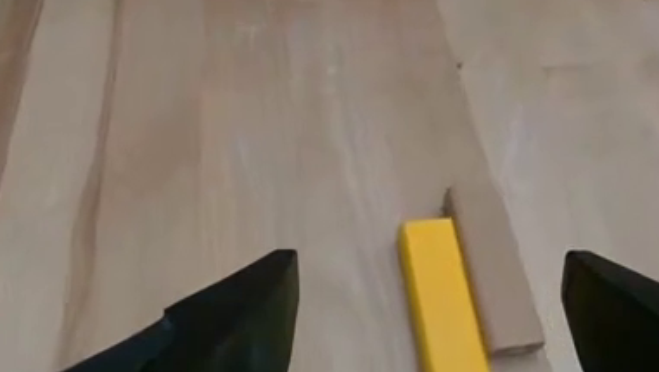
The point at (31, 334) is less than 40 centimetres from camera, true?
yep
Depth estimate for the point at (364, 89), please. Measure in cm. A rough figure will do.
30 centimetres
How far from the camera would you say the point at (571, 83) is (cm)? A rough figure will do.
30 centimetres
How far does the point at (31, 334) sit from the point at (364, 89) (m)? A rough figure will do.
0.19 metres
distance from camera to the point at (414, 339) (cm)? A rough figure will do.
23 centimetres
